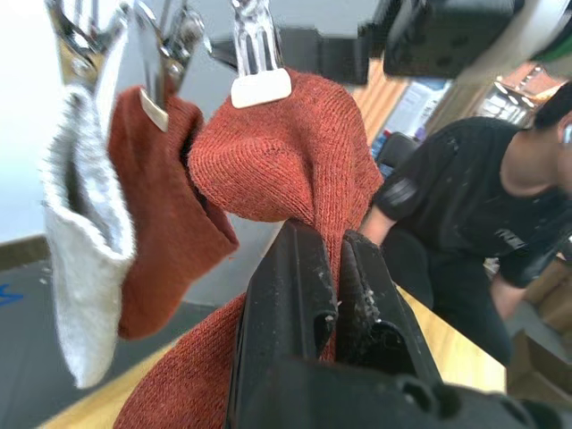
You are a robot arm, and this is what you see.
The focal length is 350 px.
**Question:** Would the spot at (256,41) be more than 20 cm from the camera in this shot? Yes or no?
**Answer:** no

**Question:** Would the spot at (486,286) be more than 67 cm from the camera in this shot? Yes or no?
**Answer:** yes

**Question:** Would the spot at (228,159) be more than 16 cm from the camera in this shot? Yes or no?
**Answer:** no

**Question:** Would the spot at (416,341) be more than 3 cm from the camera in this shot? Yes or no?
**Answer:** yes

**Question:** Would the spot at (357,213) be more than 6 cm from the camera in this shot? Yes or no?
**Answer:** yes

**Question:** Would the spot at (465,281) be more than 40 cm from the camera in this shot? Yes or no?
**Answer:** yes

